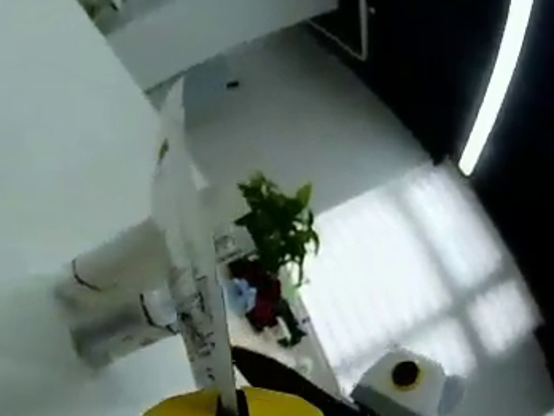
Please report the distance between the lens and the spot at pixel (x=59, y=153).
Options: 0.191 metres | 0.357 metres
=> 0.357 metres
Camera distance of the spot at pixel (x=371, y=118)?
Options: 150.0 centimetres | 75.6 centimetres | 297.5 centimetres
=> 297.5 centimetres
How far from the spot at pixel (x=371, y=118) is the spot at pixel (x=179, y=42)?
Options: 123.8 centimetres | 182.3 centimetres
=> 182.3 centimetres
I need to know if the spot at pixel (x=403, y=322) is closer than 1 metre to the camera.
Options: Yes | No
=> No
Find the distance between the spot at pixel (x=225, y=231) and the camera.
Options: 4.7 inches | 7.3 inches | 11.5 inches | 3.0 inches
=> 11.5 inches
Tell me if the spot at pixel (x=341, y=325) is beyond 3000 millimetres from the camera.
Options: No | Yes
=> No
